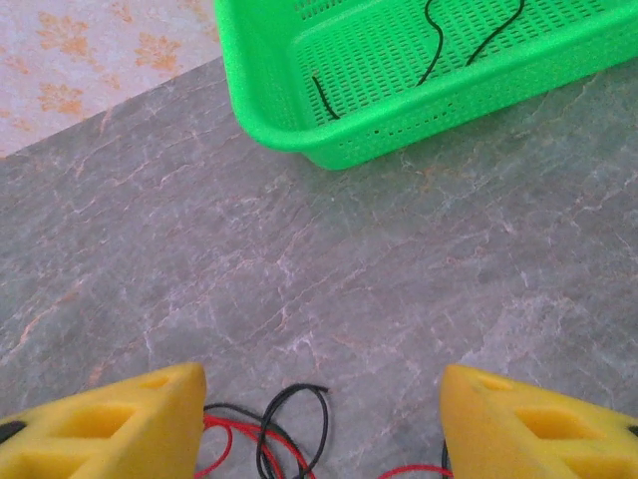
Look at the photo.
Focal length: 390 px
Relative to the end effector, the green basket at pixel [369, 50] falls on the right.
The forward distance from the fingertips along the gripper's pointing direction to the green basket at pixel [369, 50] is 38.2 centimeters.
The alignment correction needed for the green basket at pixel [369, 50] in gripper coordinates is 4.8 centimeters to the right and 7.0 centimeters up.
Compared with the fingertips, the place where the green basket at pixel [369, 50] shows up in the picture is higher.
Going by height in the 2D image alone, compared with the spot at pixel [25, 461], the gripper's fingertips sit higher.
